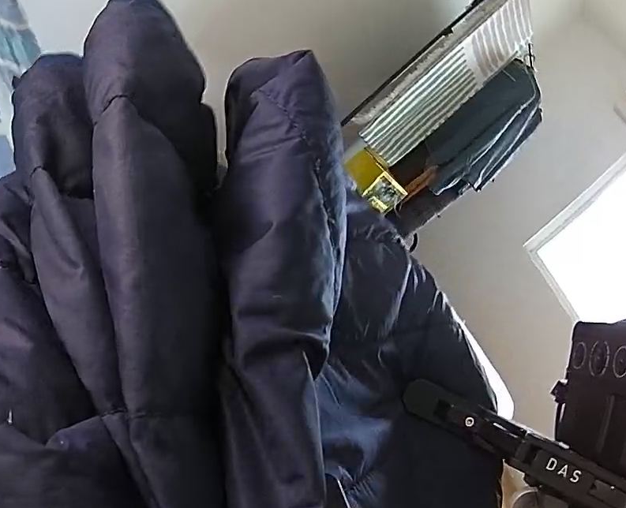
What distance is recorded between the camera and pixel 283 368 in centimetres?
8.5

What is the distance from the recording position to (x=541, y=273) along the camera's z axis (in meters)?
3.012

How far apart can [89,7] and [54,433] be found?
1.387 metres

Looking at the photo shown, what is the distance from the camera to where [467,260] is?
3159 mm

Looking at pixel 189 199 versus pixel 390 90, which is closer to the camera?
pixel 189 199

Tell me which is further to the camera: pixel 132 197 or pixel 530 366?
pixel 530 366

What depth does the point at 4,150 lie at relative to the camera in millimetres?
454

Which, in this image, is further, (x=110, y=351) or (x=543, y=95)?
(x=543, y=95)

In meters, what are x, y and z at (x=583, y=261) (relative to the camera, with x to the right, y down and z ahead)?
(1.868, -0.003, 2.974)

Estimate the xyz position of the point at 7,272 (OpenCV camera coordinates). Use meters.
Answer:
(-0.059, 0.003, 0.082)

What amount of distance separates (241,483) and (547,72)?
360.4cm

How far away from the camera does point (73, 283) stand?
79 millimetres

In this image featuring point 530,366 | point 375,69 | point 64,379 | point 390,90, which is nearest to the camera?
point 64,379

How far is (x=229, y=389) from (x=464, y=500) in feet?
0.380

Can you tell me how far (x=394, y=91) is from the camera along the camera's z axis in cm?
173.4

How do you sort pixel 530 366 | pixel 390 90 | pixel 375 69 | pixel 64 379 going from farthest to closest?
pixel 530 366, pixel 375 69, pixel 390 90, pixel 64 379

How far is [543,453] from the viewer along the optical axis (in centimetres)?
16.4

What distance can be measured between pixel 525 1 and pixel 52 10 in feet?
5.567

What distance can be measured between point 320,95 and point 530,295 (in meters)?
3.272

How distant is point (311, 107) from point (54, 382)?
77 millimetres

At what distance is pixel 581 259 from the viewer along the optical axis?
2978 mm

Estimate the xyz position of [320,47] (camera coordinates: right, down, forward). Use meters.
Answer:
(0.061, -0.834, 1.867)

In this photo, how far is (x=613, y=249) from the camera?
291.2cm
